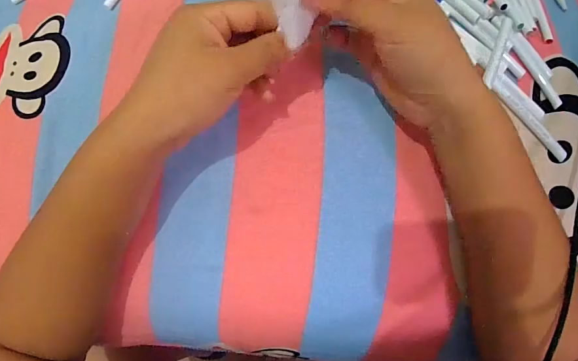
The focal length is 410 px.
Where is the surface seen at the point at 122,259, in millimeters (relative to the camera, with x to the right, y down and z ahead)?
(-115, 56, 261)

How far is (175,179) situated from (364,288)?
6.15 inches

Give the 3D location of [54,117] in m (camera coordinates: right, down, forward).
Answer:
(-0.191, -0.055, 0.291)

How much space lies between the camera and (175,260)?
0.904 ft

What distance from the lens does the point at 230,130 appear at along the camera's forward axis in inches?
11.32

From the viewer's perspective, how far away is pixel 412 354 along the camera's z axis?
29.1 centimetres

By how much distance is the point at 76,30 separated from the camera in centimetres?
31.2

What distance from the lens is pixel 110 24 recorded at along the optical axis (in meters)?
0.316

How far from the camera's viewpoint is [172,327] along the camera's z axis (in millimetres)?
284

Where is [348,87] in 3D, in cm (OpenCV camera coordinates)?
(4.6, -6.8, 29.1)

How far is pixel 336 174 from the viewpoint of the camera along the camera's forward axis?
0.917 ft

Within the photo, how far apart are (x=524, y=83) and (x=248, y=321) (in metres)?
0.296

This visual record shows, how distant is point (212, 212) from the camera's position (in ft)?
0.916

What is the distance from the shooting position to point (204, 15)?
0.215m
